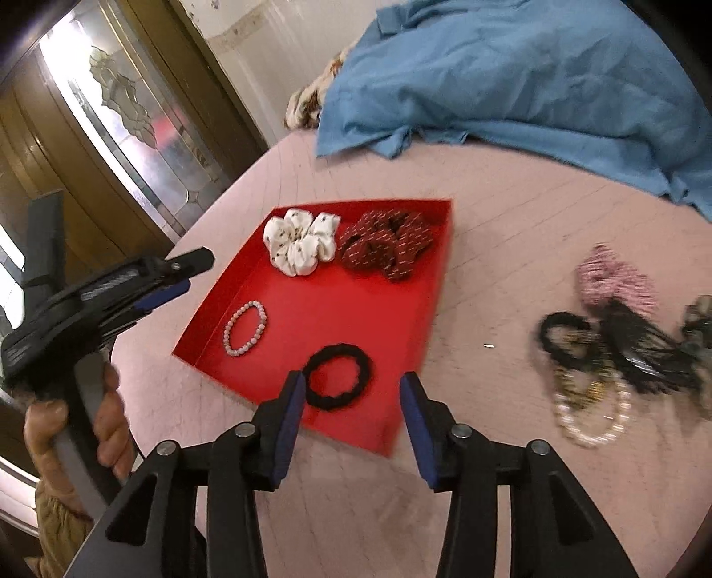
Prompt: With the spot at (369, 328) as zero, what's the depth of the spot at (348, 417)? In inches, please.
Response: Looks like -1.6 inches.

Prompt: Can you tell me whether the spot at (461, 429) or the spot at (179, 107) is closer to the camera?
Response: The nearer one is the spot at (461, 429).

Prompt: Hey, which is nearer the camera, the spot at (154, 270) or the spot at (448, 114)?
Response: The spot at (154, 270) is nearer.

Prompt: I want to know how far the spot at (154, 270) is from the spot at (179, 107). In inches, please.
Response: Looks like 40.7 inches.

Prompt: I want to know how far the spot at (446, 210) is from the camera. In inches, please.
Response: It's 9.9 inches away.

